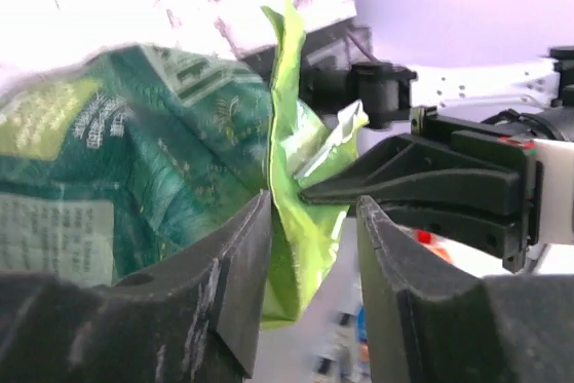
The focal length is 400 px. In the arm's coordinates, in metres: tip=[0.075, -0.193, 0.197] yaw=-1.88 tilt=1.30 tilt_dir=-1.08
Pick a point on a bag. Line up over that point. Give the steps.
Bag: pixel (154, 159)
Going straight down, the gripper lands at: (98, 184)
Offset right in the image ~ 0.017 m
Offset up in the image ~ 0.011 m
Image right, in the arm's axes = (cos(yaw), sin(yaw)) = (cos(-1.88), sin(-1.88)) = (-0.304, -0.953)
Image up, in the arm's axes = (-sin(yaw), cos(yaw)) = (0.953, -0.304)
Move = offset right * image right + offset up * image up = 0.017 * (-0.304, -0.953) + 0.011 * (0.953, -0.304) = (0.005, -0.020) m
New position = tip + move = (0.075, -0.193) + (0.005, -0.020) = (0.080, -0.213) m
Length of the move = sqrt(0.005**2 + (-0.020)**2) = 0.021 m
Already lined up (within 0.02 m)? 0.021 >= 0.02, so no
